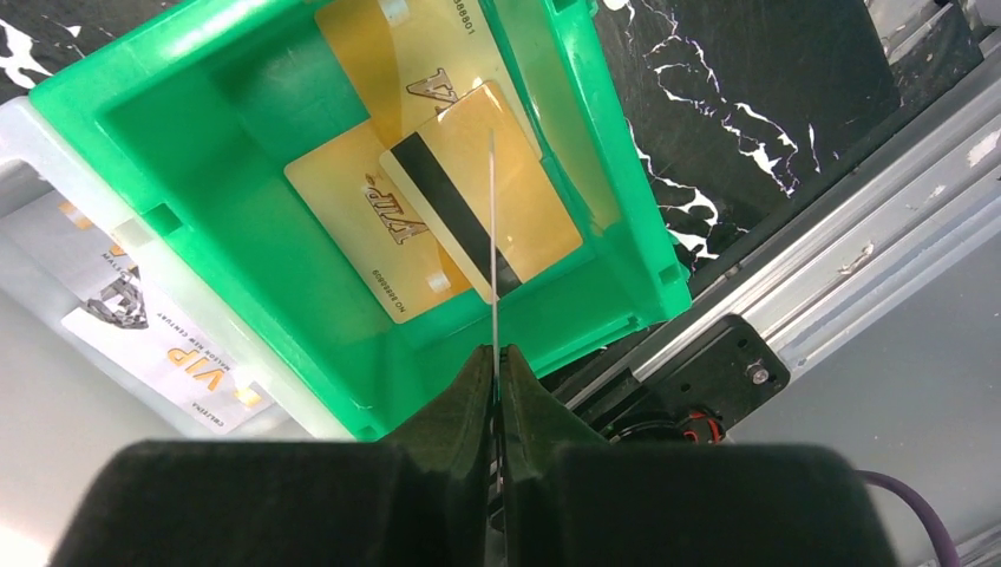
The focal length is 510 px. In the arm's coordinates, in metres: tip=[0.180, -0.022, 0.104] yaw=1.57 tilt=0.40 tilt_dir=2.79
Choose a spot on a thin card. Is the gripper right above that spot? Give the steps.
Thin card: pixel (494, 235)
Going straight down, the gripper lands at: (466, 240)
Offset right in the picture ≈ 0.011 m
Offset up in the picture ≈ 0.003 m
Picture right, in the arm's axes = (cos(yaw), sin(yaw)) = (cos(1.57), sin(1.57)) = (0.001, 1.000)
Picture up, in the arm's axes = (-sin(yaw), cos(yaw)) = (-1.000, 0.001)
Move = offset right × picture right + offset up × picture up = 0.011 × (0.001, 1.000) + 0.003 × (-1.000, 0.001) = (-0.003, 0.011) m
Target = tip + move = (0.180, -0.022) + (-0.003, 0.011) = (0.177, -0.011) m
Length of the move = √((-0.003)² + 0.011²) = 0.011 m
Lined up (within 0.02 m)? 0.011 < 0.02, so yes
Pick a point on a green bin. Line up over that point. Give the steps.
Green bin: pixel (236, 248)
Going straight down, the gripper lands at: (466, 240)
Offset right in the picture ≈ -0.070 m
Offset up in the picture ≈ 0.029 m
Picture right, in the arm's axes = (cos(yaw), sin(yaw)) = (cos(1.57), sin(1.57)) = (0.001, 1.000)
Picture up, in the arm's axes = (-sin(yaw), cos(yaw)) = (-1.000, 0.001)
Move = offset right × picture right + offset up × picture up = -0.070 × (0.001, 1.000) + 0.029 × (-1.000, 0.001) = (-0.029, -0.070) m
Target = tip + move = (0.180, -0.022) + (-0.029, -0.070) = (0.151, -0.092) m
Length of the move = √((-0.029)² + (-0.070)²) = 0.076 m
Lined up before the move (within 0.02 m)? 0.076 ≥ 0.02, so no
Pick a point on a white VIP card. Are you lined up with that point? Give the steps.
White VIP card: pixel (155, 343)
Going straight down, the gripper lands at: (466, 240)
Offset right in the picture ≈ -0.139 m
Offset up in the picture ≈ -0.040 m
Picture right, in the arm's axes = (cos(yaw), sin(yaw)) = (cos(1.57), sin(1.57)) = (0.001, 1.000)
Picture up, in the arm's axes = (-sin(yaw), cos(yaw)) = (-1.000, 0.001)
Move = offset right × picture right + offset up × picture up = -0.139 × (0.001, 1.000) + (-0.040) × (-1.000, 0.001) = (0.040, -0.139) m
Target = tip + move = (0.180, -0.022) + (0.040, -0.139) = (0.220, -0.161) m
Length of the move = √(0.040² + (-0.139)²) = 0.145 m
Lined up (within 0.02 m)? 0.145 ≥ 0.02, so no
